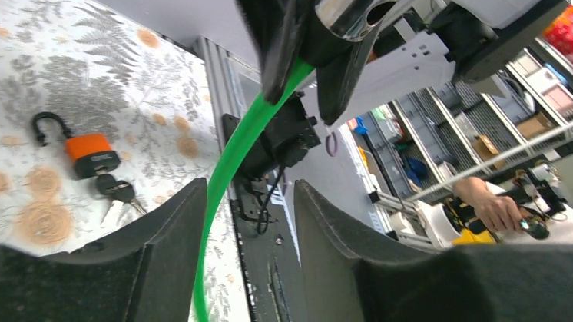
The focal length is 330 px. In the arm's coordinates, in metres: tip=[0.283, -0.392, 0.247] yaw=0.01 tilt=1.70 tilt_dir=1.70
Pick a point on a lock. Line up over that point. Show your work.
Lock: pixel (94, 157)
Going straight down, the gripper lands: below the picture
Error right in the picture ≈ -0.046 m
Error up in the picture ≈ 0.149 m
Picture right, in the arm's axes = (cos(yaw), sin(yaw)) = (cos(0.01), sin(0.01)) = (1.000, 0.010)
Picture up, in the arm's axes = (-sin(yaw), cos(yaw)) = (-0.010, 1.000)
Move = error right * picture right + error up * picture up = -0.046 * (1.000, 0.010) + 0.149 * (-0.010, 1.000) = (-0.047, 0.149) m
New position = tip + move = (0.283, -0.392) + (-0.047, 0.149) = (0.236, -0.243) m
Distance to move = sqrt((-0.047)^2 + 0.149^2) = 0.156 m
Already lined up (within 0.02 m)? 0.156 >= 0.02, so no
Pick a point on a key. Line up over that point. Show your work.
Key: pixel (123, 193)
Going straight down, the gripper lands: below the picture
Error right in the picture ≈ -0.002 m
Error up in the picture ≈ 0.134 m
Picture right, in the arm's axes = (cos(yaw), sin(yaw)) = (cos(0.01), sin(0.01)) = (1.000, 0.010)
Picture up, in the arm's axes = (-sin(yaw), cos(yaw)) = (-0.010, 1.000)
Move = error right * picture right + error up * picture up = -0.002 * (1.000, 0.010) + 0.134 * (-0.010, 1.000) = (-0.003, 0.134) m
New position = tip + move = (0.283, -0.392) + (-0.003, 0.134) = (0.280, -0.258) m
Distance to move = sqrt((-0.003)^2 + 0.134^2) = 0.134 m
Already lined up (within 0.02 m)? 0.134 >= 0.02, so no
